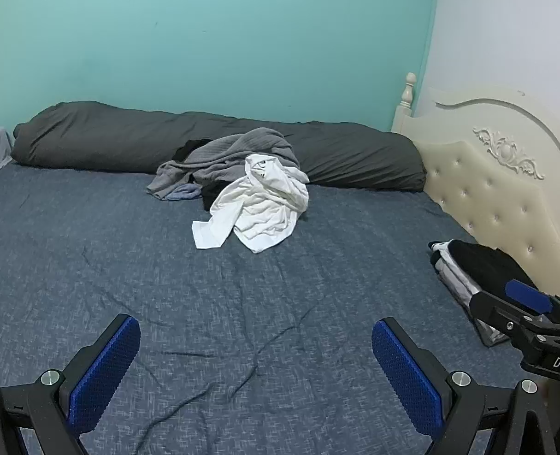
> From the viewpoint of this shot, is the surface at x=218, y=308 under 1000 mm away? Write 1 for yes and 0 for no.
1
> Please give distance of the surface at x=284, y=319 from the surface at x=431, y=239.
685 mm
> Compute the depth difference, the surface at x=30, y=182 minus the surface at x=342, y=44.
-440 mm
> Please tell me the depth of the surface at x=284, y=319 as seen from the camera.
565 mm
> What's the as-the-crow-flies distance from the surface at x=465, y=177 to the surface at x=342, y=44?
846 mm
